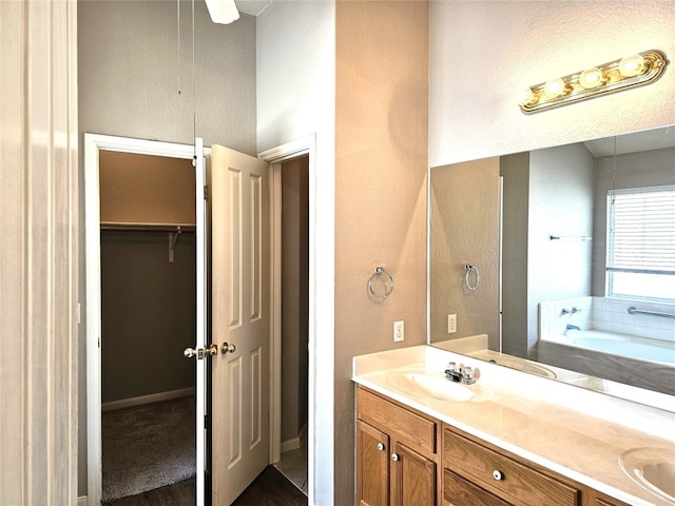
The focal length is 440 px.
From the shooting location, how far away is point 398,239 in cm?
246

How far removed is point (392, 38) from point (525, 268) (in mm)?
1401

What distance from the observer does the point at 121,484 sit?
2.83 m

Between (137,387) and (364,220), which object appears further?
(137,387)

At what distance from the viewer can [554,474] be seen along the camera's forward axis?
4.66ft

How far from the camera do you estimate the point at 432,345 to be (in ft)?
8.34

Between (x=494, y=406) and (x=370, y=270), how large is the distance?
88 centimetres

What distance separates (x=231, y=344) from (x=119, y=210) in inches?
80.9

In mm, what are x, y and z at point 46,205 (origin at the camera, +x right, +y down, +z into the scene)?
(-200, -33, 306)

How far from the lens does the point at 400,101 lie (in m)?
2.45

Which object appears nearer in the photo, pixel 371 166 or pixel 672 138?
pixel 672 138

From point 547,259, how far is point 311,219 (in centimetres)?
118

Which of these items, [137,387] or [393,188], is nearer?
[393,188]

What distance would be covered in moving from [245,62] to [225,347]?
1.89m

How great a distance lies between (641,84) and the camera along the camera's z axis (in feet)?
5.37

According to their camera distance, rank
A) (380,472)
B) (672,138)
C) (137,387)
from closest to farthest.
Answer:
(672,138), (380,472), (137,387)

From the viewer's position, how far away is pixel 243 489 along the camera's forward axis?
8.87ft

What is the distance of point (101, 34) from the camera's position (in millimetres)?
2514

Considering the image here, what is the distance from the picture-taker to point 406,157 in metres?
2.48

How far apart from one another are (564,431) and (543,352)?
1.45ft

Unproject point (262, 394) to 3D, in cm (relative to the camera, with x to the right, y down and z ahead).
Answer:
(-50, 94, 294)

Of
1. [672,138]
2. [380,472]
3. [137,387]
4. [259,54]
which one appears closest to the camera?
[672,138]

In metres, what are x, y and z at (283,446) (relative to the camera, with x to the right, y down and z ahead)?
(-0.40, 1.41, 3.24)
